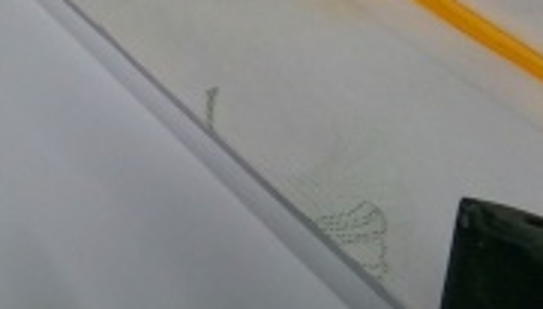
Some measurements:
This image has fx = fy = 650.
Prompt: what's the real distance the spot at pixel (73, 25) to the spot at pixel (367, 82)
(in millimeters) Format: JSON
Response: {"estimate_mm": 80}

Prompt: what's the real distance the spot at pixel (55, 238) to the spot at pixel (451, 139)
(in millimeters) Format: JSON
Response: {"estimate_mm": 96}

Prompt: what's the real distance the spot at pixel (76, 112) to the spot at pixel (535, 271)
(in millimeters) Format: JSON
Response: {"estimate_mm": 110}

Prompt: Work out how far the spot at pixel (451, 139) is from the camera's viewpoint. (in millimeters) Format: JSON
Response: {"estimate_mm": 167}

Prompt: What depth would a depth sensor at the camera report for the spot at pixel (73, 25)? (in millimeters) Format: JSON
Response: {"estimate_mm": 176}

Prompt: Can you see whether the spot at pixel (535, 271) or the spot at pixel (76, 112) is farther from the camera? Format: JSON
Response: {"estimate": "spot at pixel (76, 112)"}

